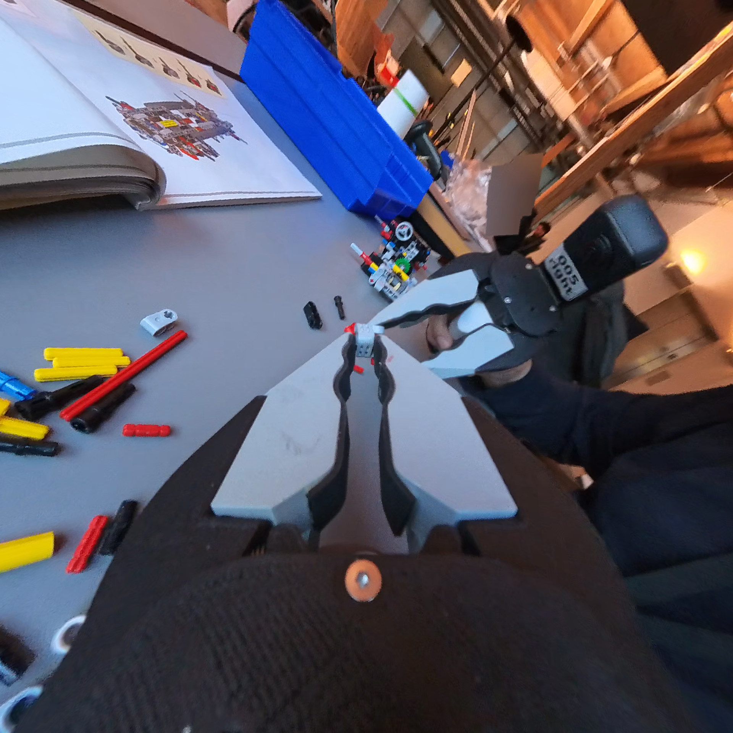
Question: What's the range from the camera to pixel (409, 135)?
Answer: ~83.5 centimetres

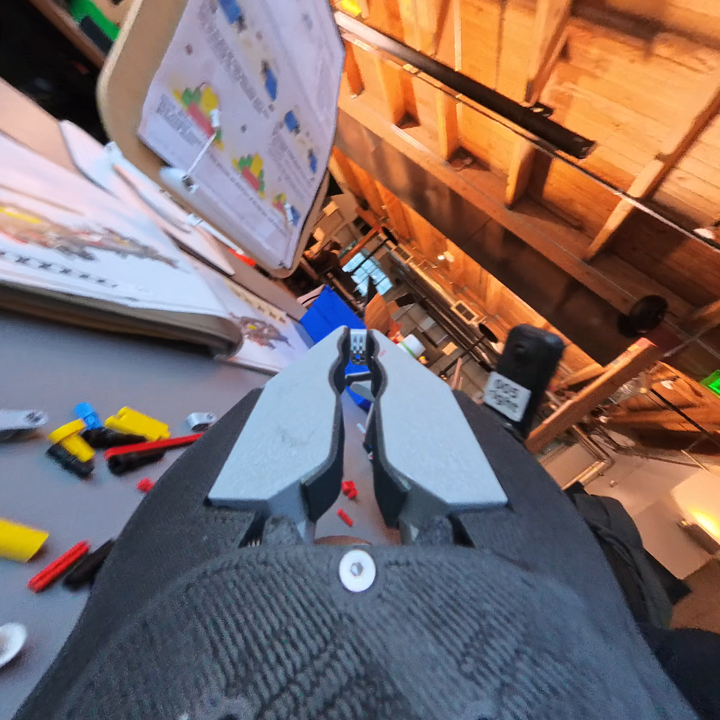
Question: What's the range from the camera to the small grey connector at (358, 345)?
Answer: ~13.5 centimetres

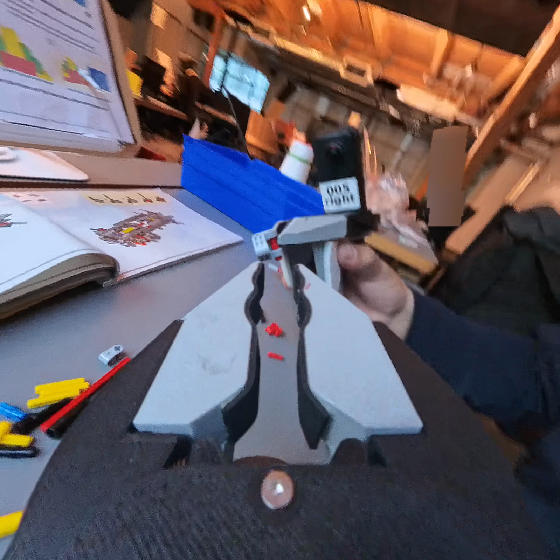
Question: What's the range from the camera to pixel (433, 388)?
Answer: ~7.1 centimetres

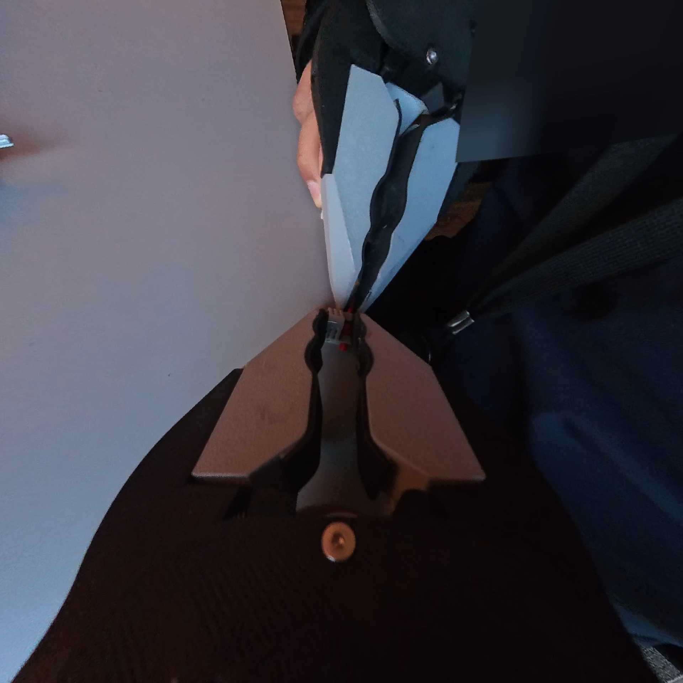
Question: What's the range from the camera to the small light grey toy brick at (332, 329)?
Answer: ~14.0 centimetres

